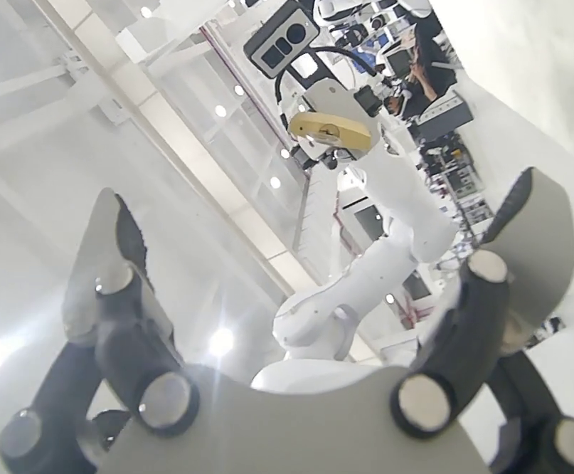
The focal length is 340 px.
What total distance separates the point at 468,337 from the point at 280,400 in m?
0.039

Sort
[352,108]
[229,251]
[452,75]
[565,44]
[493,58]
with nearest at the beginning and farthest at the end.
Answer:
[352,108]
[565,44]
[493,58]
[452,75]
[229,251]

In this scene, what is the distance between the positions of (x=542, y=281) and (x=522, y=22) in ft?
1.409

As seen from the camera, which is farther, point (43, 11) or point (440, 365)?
point (43, 11)

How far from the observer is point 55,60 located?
13.939ft

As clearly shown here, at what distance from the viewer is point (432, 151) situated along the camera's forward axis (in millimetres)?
5118

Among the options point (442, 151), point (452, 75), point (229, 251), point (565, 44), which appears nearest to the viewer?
point (565, 44)

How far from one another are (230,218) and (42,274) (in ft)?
8.978

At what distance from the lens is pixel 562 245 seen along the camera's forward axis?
0.081 meters

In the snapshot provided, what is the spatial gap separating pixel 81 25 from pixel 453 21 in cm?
534.8

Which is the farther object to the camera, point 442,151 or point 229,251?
point 229,251

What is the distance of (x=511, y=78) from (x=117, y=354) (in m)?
0.638

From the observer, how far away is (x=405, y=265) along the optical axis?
0.612 metres

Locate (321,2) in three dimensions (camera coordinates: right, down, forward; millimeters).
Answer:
(238, -1617, 2098)

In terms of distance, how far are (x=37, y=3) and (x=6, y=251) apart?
3272mm

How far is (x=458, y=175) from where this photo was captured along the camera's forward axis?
5.109m

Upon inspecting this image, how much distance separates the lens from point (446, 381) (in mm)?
69

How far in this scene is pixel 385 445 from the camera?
62 mm

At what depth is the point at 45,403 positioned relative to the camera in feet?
0.251

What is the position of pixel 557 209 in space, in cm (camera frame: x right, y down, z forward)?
(6.9, -0.6, 8.3)

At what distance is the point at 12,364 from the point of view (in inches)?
143.56

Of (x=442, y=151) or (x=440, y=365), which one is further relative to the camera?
(x=442, y=151)

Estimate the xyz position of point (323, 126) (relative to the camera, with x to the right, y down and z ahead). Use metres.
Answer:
(0.022, -0.063, 0.189)
